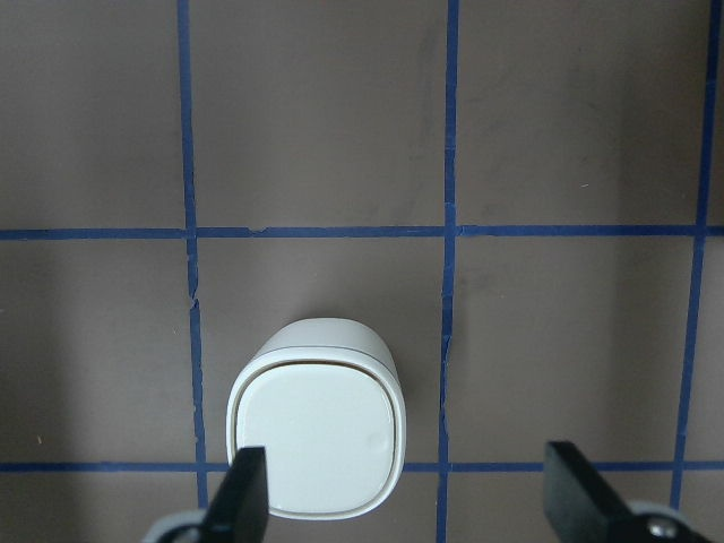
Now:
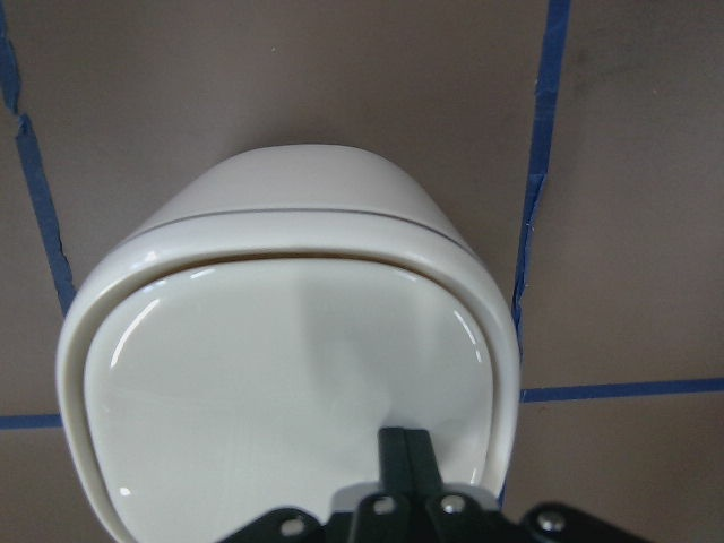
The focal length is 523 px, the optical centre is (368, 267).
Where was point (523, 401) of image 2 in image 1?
[452, 470]
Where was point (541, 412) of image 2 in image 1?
[463, 479]
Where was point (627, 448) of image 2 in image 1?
[522, 510]
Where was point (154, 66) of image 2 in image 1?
[260, 280]
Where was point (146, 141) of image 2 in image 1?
[251, 313]
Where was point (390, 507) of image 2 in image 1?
on the gripper
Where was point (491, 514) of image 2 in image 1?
on the gripper
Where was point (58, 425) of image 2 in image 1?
[174, 471]
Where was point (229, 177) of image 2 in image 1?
[293, 334]
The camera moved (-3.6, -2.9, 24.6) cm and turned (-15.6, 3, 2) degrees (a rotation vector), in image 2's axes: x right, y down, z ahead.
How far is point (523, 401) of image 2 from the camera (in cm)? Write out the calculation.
Match in image 1: (452, 470)
Lens distortion: small
Corrected for the turn = (452, 470) rotated by (15.6, -3, -2) degrees = (424, 315)
Disparity in x = 424 − 523 = -99 px
Pixels from centre = 424 − 368 = 56 px
Depth = (focal length × move right − pixels from centre × move ahead) ÷ disparity = (523 × (-3.6) − 56 × 24.6) ÷ (-99) = (-1882.8 − 1377.6) ÷ (-99) = -3260.4 ÷ (-99) = 32.9 cm
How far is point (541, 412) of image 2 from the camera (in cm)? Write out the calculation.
Match in image 1: (463, 479)
Lens distortion: small
Corrected for the turn = (463, 479) rotated by (15.6, -3, -2) degrees = (434, 323)
Disparity in x = 434 − 541 = -107 px
Pixels from centre = 434 − 368 = 66 px
Depth = (focal length × move right − pixels from centre × move ahead) ÷ disparity = (523 × (-3.6) − 66 × 24.6) ÷ (-107) = (-1882.8 − 1623.6) ÷ (-107) = -3506.4 ÷ (-107) = 32.8 cm
